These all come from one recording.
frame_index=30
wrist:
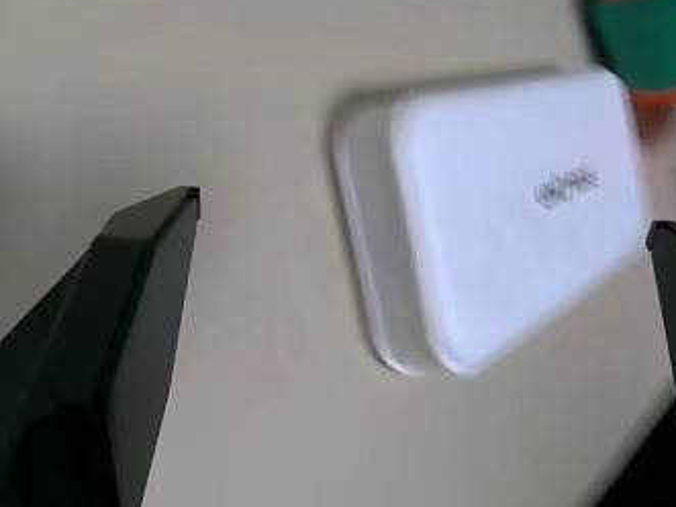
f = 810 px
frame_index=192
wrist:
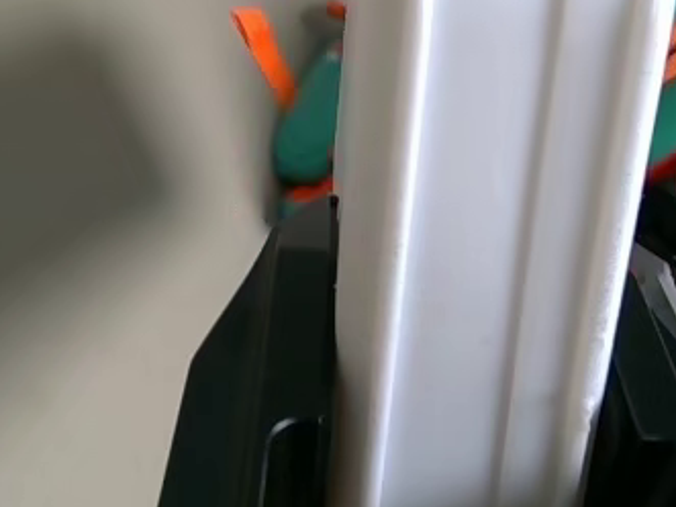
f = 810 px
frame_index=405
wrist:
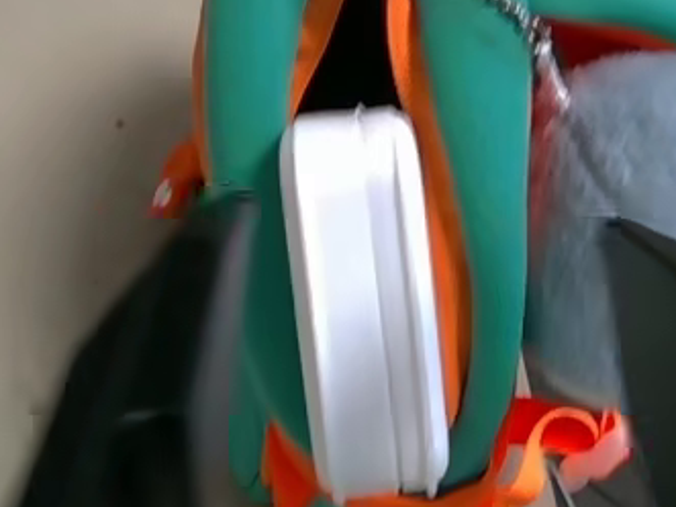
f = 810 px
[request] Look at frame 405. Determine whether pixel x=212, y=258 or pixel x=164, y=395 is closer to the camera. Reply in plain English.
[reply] Between pixel x=212, y=258 and pixel x=164, y=395, the one more in the foreground is pixel x=164, y=395.
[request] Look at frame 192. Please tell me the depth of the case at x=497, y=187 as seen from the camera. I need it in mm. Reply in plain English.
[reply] Looking through the camera, the case at x=497, y=187 is about 77 millimetres away.
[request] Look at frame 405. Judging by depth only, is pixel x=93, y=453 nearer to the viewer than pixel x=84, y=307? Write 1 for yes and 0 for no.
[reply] 1
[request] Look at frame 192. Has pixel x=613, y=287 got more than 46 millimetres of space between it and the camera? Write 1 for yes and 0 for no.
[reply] 1
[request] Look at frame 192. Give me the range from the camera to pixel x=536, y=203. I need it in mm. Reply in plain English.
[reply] Pixel x=536, y=203 sits 77 millimetres from the camera.
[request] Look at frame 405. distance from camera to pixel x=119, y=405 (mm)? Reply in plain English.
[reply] The range from the camera to pixel x=119, y=405 is 83 millimetres.
